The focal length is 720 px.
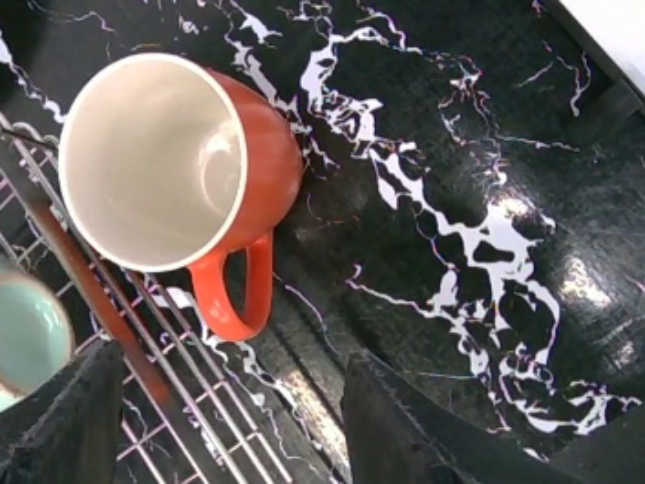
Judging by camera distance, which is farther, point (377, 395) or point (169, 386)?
point (169, 386)

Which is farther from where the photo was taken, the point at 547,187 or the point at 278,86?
the point at 278,86

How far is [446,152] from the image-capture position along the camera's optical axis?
1.110ft

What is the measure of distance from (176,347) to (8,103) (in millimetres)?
176

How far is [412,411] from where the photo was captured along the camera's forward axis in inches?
4.23

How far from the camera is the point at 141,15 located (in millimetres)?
378

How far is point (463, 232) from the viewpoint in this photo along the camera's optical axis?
33.9cm

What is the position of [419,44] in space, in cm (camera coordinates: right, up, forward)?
(4.3, 9.0, 33.9)

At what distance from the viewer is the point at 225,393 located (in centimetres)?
37.8

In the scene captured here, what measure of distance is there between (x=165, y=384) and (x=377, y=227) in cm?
14.6

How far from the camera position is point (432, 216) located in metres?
0.34

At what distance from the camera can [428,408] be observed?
110 mm

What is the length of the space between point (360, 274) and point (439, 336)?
0.155 ft

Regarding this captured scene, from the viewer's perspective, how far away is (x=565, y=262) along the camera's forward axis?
32.7cm

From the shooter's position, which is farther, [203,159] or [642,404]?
[203,159]

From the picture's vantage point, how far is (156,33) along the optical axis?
14.79 inches

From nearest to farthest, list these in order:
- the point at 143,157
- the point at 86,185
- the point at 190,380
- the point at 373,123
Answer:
the point at 86,185
the point at 143,157
the point at 373,123
the point at 190,380

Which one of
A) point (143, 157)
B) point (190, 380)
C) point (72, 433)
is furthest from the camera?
point (190, 380)

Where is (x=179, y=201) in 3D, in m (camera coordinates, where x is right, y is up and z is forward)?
(-0.070, 0.020, 0.344)

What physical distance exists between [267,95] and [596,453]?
226 mm

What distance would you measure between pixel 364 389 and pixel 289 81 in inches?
9.99

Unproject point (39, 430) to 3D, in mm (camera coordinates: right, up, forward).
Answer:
(-39, -26, 94)

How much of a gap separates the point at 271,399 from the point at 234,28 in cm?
19.1
